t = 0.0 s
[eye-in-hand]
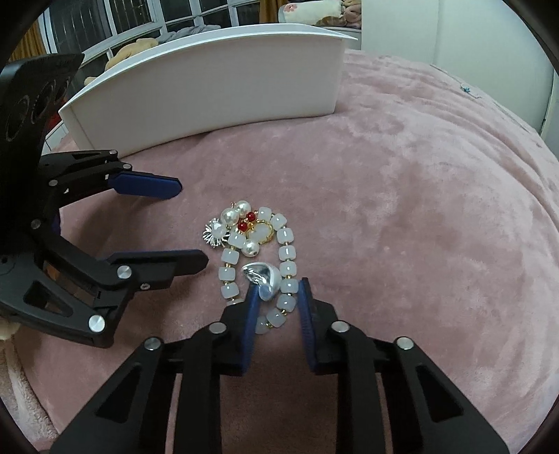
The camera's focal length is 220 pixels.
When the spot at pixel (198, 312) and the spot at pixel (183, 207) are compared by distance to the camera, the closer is the spot at pixel (198, 312).
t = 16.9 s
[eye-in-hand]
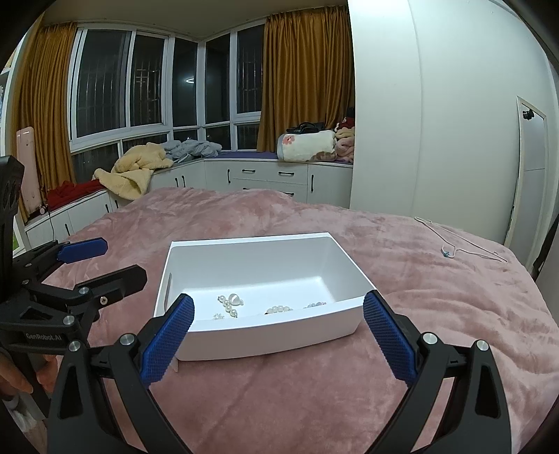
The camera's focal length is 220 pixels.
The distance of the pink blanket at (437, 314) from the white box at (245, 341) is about 13.8 inches.
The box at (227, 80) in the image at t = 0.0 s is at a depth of 6.0 inches.
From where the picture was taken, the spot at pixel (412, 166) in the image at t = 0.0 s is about 5.8 inches away.
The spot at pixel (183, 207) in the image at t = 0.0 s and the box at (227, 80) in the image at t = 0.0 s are 4.7 inches apart.
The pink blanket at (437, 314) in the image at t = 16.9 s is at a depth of 12.0 inches.
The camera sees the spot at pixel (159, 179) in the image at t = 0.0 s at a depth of 5.6 inches.
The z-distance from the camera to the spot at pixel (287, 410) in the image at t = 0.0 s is 3.1 inches.
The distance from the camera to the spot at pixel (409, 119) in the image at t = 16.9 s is 35.6 inches.
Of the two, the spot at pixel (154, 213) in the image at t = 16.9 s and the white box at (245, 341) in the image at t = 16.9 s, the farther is the spot at pixel (154, 213) in the image at t = 16.9 s.
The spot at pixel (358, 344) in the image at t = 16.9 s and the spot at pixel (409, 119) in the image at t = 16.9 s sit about 46.0 inches from each other.
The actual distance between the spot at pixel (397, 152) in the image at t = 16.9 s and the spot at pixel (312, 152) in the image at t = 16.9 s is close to 25.9 inches.
